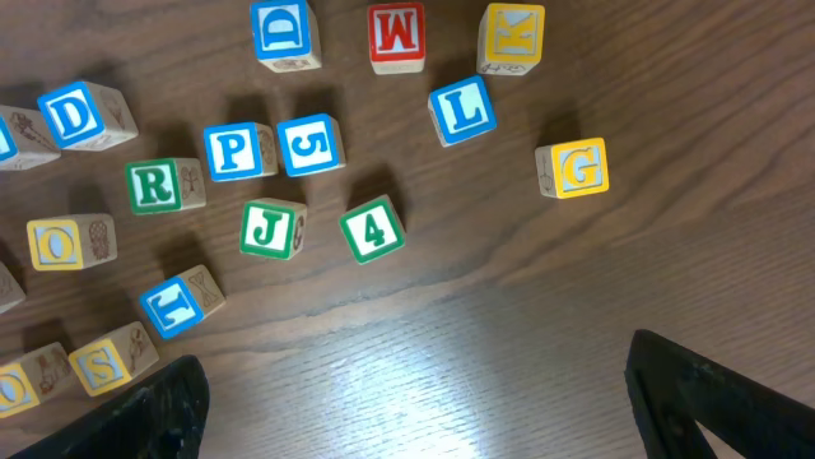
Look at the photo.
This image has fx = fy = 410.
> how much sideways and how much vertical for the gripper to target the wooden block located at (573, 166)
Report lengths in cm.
9.4 centimeters to the right and 0.7 centimeters up.
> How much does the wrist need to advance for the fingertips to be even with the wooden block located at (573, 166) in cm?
About 15.1 centimeters.
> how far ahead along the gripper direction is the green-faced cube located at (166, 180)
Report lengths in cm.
About 15.1 centimeters.
